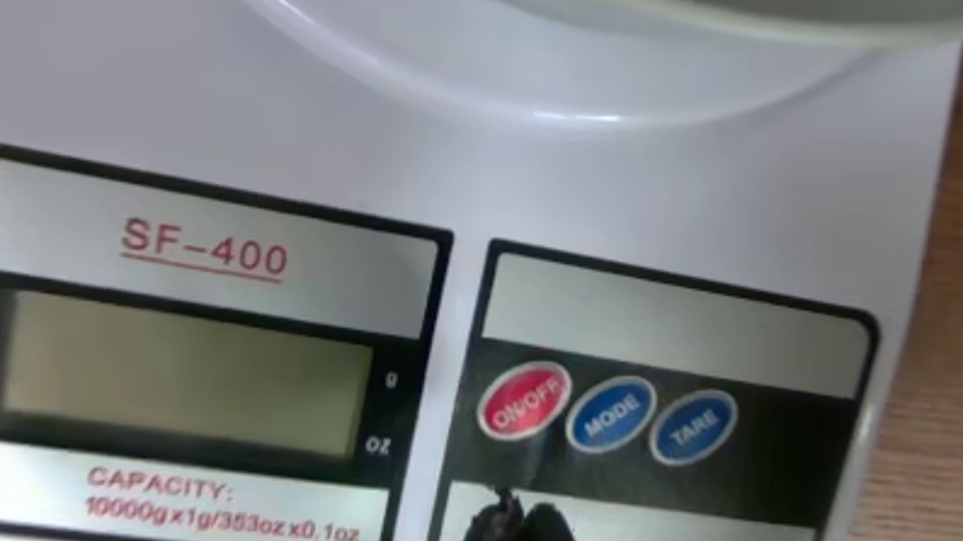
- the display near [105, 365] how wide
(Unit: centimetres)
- 1.7 centimetres.
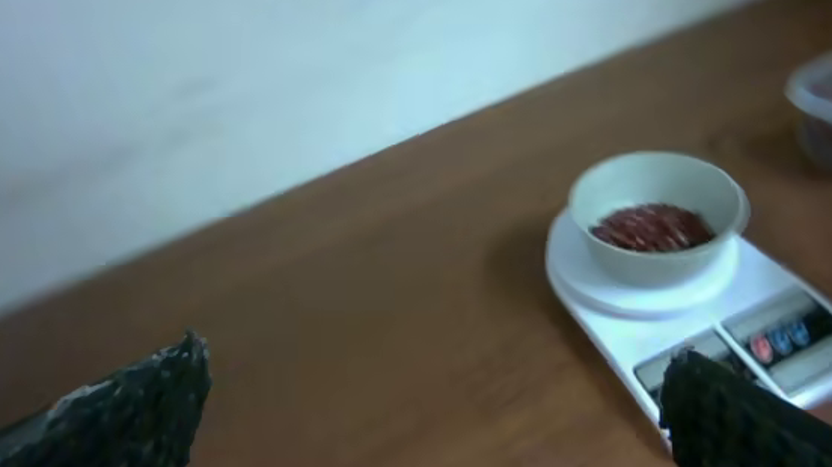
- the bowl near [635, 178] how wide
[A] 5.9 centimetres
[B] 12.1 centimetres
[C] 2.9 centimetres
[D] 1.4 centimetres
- B
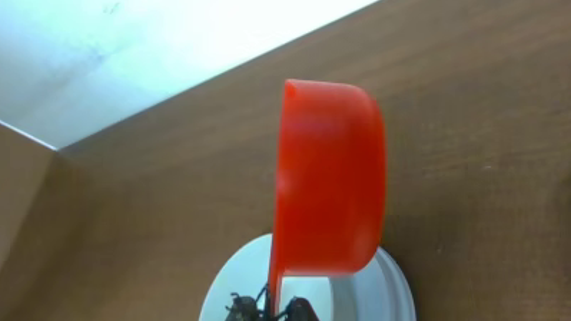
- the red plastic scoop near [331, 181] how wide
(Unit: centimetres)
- 2.5 centimetres.
